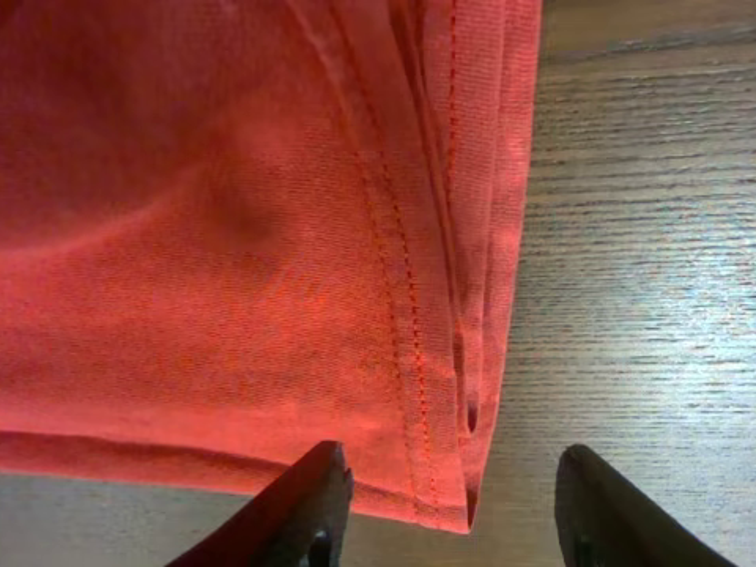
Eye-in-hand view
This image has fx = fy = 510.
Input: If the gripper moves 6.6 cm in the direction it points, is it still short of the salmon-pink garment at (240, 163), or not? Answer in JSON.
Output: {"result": false}
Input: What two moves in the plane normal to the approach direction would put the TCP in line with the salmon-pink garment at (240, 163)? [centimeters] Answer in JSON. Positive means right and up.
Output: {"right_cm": -4.3, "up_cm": 5.0}
